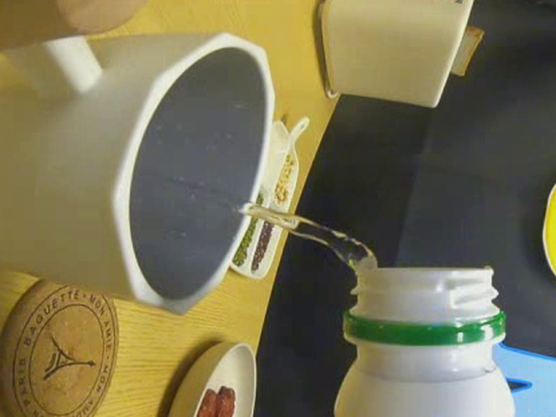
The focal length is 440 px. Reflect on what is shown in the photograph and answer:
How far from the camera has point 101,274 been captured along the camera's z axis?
8.6 centimetres

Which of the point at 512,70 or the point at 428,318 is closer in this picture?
the point at 428,318

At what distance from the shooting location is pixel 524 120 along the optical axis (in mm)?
781

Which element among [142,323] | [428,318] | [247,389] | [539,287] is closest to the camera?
[428,318]

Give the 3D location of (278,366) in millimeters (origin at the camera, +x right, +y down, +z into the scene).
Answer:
(-9, 302, 708)

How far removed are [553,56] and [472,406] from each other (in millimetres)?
1028

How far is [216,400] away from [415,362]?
30.1cm

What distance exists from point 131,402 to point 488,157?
75.5cm

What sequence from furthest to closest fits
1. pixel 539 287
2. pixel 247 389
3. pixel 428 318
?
pixel 539 287 → pixel 247 389 → pixel 428 318

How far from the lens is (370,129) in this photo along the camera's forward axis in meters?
0.827

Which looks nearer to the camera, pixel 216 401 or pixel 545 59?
pixel 216 401

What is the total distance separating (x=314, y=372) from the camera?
0.692m

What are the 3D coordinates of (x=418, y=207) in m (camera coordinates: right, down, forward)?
(0.247, -0.007, 0.759)

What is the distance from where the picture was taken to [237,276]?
451mm

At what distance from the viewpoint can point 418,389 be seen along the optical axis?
8.1cm

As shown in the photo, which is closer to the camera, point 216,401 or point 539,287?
point 216,401

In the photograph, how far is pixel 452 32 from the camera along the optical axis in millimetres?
435

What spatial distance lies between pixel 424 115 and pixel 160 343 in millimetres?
705

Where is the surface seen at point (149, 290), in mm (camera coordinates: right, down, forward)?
(-29, 18, 92)

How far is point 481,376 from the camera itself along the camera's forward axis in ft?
0.270

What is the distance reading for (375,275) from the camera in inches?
3.78

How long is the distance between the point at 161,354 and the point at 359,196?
22.01 inches
